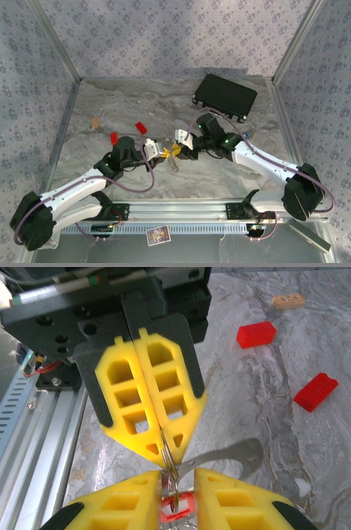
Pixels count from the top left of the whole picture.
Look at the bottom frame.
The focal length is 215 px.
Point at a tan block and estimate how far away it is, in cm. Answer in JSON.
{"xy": [288, 301], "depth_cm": 45.3}
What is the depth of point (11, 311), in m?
0.09
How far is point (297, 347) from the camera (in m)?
0.39
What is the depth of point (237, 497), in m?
0.07
